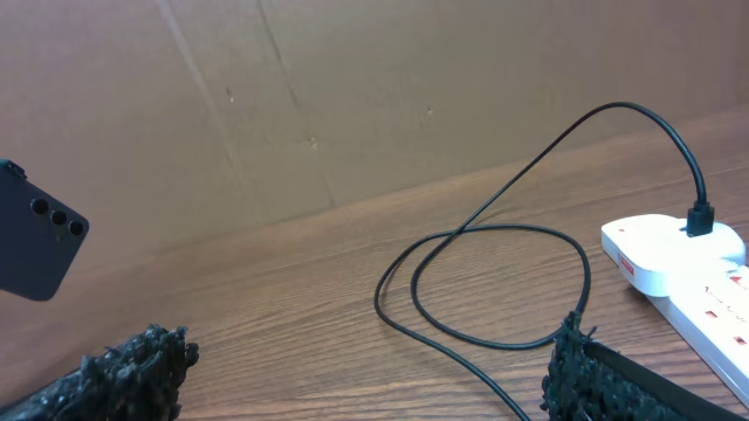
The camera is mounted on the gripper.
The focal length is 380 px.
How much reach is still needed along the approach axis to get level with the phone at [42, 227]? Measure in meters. 0.190
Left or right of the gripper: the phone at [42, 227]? left
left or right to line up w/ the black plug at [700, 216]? right
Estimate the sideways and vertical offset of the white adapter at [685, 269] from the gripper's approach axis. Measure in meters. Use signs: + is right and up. 0.216, -0.074
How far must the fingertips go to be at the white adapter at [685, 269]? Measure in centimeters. 27.2
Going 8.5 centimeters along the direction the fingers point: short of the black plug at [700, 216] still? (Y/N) Y
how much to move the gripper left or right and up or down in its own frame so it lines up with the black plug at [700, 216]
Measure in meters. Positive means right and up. 0.225, -0.041
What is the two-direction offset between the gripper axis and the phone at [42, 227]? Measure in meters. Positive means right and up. -0.260, -0.065
